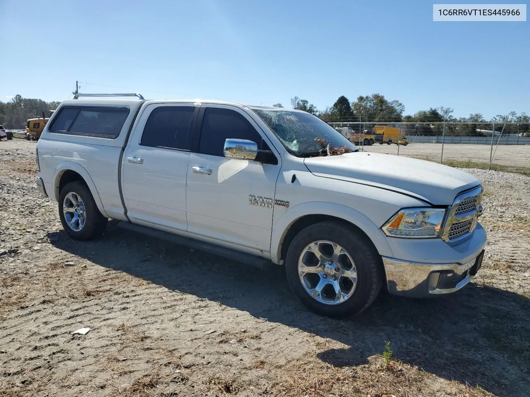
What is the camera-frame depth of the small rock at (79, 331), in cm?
331.8
